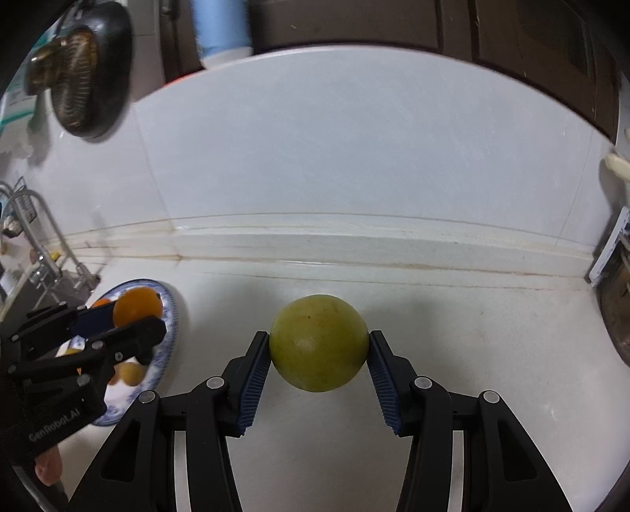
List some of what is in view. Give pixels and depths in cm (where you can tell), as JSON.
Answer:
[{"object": "faucet", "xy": [43, 236]}, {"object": "large yellow-green fruit", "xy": [319, 342], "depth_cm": 9.6}, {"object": "plate", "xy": [171, 315], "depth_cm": 24.1}]

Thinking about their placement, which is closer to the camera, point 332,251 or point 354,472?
point 354,472

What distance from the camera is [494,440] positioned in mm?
43

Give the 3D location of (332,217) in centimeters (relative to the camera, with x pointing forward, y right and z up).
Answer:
(27.1, 1.7, 6.2)

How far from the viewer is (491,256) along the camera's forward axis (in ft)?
0.828

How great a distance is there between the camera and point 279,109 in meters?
0.193

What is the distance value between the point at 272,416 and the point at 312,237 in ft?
0.637

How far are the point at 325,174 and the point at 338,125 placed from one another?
5.5 cm

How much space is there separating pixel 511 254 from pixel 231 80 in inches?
15.02

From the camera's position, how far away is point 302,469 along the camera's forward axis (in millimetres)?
139

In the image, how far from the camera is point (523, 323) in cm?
20.5

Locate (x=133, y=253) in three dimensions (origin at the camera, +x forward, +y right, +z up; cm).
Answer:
(34.9, -33.3, 3.3)

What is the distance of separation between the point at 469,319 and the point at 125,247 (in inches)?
21.43

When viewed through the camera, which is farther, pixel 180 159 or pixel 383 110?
pixel 180 159

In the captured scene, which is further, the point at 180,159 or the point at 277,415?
the point at 180,159

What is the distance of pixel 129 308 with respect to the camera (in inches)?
4.63

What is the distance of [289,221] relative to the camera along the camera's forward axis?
0.930 ft

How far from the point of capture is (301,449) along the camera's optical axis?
15.2cm
